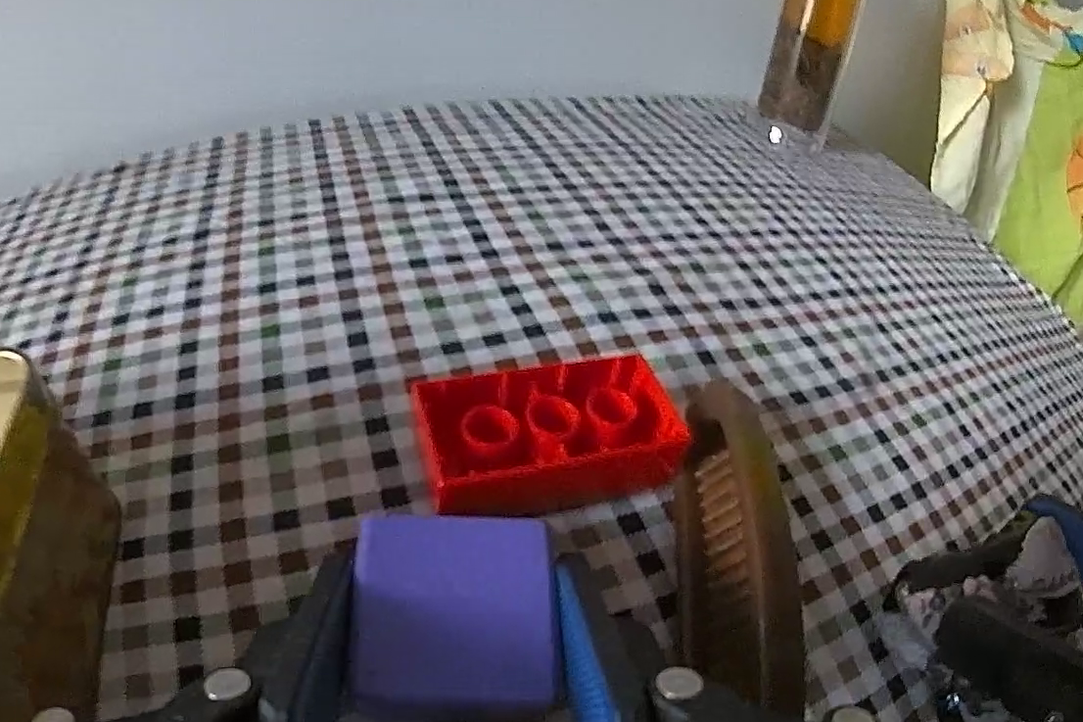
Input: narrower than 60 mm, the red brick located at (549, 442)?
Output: Yes.
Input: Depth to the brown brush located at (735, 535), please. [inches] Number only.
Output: 4.8
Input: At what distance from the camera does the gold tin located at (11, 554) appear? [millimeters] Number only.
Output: 85
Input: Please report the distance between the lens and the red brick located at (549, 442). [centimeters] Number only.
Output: 13.7
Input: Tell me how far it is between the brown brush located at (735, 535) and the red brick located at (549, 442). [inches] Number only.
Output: 1.9
